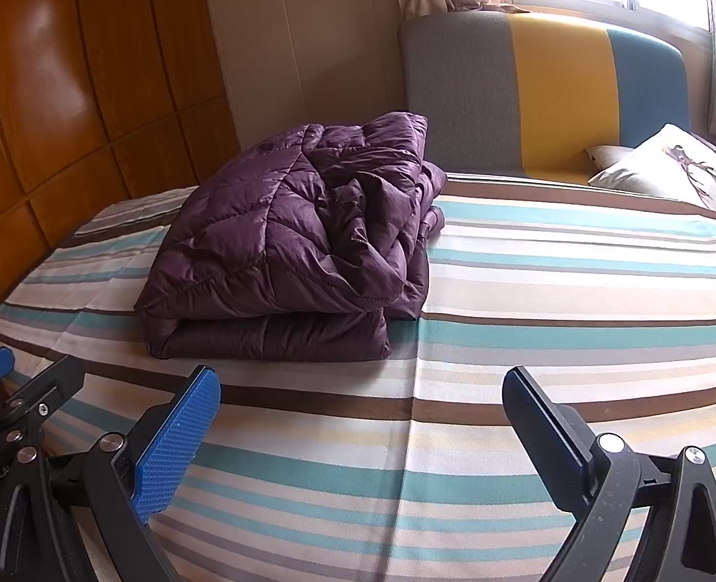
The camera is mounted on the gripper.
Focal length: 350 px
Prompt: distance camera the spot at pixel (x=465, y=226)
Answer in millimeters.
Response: around 371 millimeters

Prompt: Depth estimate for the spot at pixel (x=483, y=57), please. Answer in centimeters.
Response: around 88.3 centimeters

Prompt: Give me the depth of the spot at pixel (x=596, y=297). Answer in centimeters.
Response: around 26.1 centimeters

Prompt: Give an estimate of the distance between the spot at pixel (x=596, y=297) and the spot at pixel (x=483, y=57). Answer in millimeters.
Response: around 992 millimeters

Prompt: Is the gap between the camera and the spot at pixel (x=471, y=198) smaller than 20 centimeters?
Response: no

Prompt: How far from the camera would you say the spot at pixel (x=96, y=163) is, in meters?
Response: around 0.899 meters

